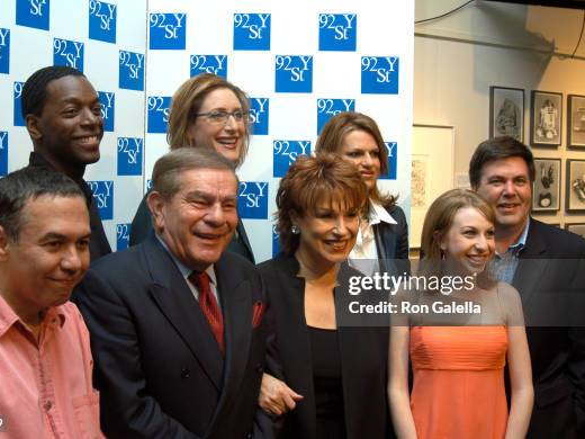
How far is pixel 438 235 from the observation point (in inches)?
108

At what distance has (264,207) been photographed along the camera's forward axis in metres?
4.03

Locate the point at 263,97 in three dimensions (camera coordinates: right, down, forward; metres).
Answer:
(-0.16, -0.67, 4.02)

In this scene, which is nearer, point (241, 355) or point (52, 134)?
point (241, 355)

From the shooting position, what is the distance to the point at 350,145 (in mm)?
3195

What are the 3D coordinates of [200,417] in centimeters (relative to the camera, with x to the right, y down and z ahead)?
(-27, 57, 211)

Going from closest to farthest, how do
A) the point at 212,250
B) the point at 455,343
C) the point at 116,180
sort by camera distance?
the point at 212,250 < the point at 455,343 < the point at 116,180

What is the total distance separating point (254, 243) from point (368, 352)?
163cm

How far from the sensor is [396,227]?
10.6 ft

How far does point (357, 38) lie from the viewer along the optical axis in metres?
4.01

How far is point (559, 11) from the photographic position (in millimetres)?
6000

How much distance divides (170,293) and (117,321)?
0.59 ft

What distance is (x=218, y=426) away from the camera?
83.4 inches

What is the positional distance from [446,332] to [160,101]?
2.18 meters

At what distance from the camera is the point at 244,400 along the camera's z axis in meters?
2.20

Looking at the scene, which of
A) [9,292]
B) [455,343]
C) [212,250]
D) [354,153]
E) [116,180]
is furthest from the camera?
[116,180]

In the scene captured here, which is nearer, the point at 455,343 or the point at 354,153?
the point at 455,343

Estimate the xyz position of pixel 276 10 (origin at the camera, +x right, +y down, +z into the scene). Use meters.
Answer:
(-0.09, -1.14, 4.00)

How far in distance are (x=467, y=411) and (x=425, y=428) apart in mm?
155

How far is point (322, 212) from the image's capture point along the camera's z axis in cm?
253

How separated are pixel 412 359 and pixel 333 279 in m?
0.40

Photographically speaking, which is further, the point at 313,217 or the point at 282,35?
the point at 282,35

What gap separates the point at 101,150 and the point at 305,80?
1153mm
